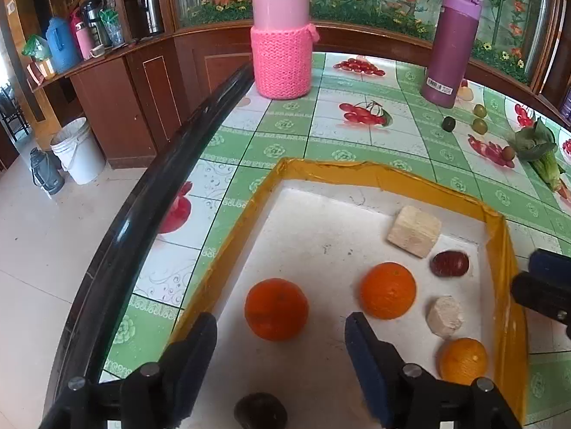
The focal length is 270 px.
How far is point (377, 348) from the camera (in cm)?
8.7
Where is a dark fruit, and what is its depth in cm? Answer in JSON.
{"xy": [261, 414], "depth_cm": 11.1}
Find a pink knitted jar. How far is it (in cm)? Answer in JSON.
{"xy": [282, 55], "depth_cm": 25.3}
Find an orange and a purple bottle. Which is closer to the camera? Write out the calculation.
Orange: pixel (275, 304), depth ≈ 13.4 cm
Purple bottle: pixel (443, 58), depth ≈ 26.5 cm
Comparison: 13.4 < 26.5
Answer: orange
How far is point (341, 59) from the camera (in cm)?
39.5
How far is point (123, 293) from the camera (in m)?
0.165
